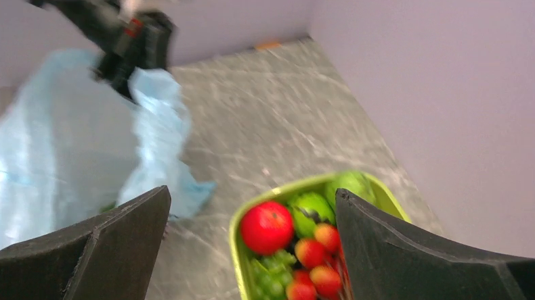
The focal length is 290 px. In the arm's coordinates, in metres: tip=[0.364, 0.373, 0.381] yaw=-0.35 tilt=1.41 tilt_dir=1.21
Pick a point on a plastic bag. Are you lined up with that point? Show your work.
Plastic bag: at (63, 162)
Spot straight below the gripper: (241, 281)
Offset right in the picture ≈ -0.219 m
Offset up in the picture ≈ 0.112 m
Picture right, in the arm's axes = (cos(yaw), sin(yaw)) = (cos(-0.35), sin(-0.35)) = (0.939, -0.343)
Picture up, in the arm's axes = (-sin(yaw), cos(yaw)) = (0.343, 0.939)
Move = offset right × picture right + offset up × picture up = -0.219 × (0.939, -0.343) + 0.112 × (0.343, 0.939) = (-0.167, 0.180) m
Goal = tip + move = (0.364, 0.373) + (-0.167, 0.180) = (0.197, 0.553) m
Distance to move = √((-0.167)² + 0.180²) = 0.246 m
Lined up (within 0.02 m)? 0.246 ≥ 0.02, so no
